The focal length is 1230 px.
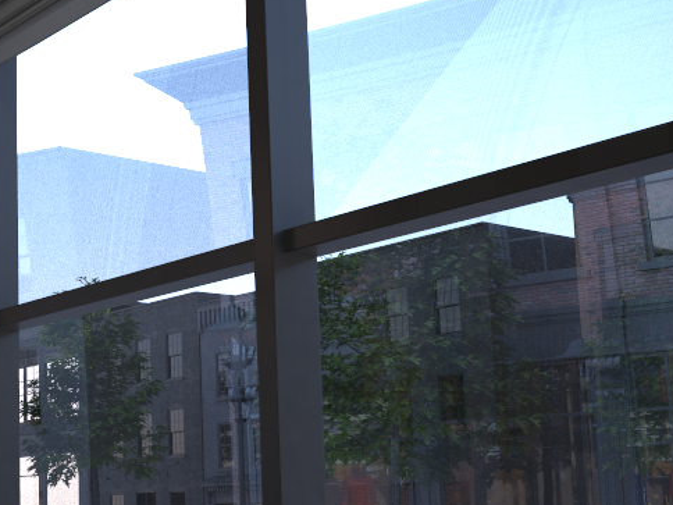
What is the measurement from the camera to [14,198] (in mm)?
5829

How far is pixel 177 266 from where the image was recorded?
4.60 metres

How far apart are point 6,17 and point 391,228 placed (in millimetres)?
2642

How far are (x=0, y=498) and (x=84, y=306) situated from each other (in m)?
1.10

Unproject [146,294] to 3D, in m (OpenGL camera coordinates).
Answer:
(-0.75, -0.16, -4.86)

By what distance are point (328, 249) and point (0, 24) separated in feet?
7.96

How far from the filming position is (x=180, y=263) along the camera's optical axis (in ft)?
15.1

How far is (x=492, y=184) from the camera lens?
3.55m

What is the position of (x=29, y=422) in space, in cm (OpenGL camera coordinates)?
(-141, -78, -557)

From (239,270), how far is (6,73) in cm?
214

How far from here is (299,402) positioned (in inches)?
161

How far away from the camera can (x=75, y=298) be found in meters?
5.10

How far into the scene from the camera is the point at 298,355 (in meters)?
4.13

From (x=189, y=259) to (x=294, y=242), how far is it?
58 cm

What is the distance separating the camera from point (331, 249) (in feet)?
13.6

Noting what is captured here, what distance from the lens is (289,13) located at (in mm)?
4375

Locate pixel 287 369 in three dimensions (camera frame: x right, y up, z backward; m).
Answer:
(-0.16, -0.39, -4.08)

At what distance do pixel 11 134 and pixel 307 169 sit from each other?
2167mm
